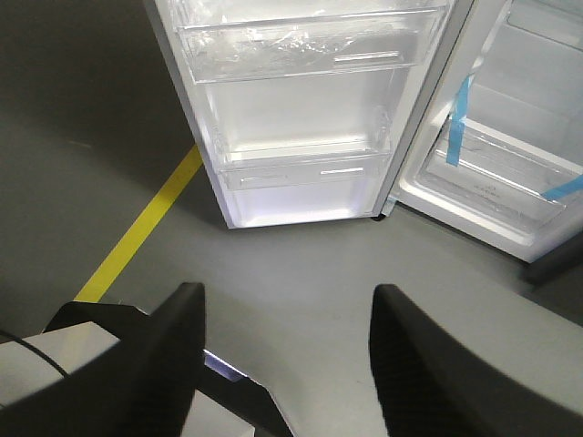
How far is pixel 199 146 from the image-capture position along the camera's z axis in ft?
2.402

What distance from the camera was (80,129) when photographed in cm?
131.4

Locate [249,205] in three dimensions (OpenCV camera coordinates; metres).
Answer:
(-0.098, 0.003, 0.972)

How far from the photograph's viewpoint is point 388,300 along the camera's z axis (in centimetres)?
11.1

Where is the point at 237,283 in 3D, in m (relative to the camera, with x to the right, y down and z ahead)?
(-0.143, 0.199, 1.124)

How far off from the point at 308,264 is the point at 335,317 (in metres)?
0.150

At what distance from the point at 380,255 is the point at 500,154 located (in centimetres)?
40.1

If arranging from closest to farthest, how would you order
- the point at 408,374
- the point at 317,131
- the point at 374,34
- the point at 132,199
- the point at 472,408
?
1. the point at 472,408
2. the point at 408,374
3. the point at 374,34
4. the point at 317,131
5. the point at 132,199

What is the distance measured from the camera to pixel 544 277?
3.332 ft

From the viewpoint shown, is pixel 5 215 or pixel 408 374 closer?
pixel 408 374

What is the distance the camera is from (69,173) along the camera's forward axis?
1.243 m

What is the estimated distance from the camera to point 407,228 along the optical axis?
1.172 meters

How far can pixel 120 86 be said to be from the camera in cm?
141.0

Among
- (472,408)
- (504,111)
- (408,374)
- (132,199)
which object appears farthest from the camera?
(132,199)

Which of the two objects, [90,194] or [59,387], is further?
[90,194]

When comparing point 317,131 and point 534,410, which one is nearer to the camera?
point 534,410

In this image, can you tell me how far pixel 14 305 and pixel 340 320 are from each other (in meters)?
0.775

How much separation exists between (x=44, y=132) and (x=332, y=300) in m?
0.952

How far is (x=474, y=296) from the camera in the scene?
1121 mm

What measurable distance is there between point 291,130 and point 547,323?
0.805m

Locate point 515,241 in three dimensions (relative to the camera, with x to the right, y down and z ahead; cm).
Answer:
(51.5, 8.9, 106.5)

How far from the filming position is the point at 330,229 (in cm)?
120.5

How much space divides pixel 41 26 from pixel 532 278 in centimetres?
167.6
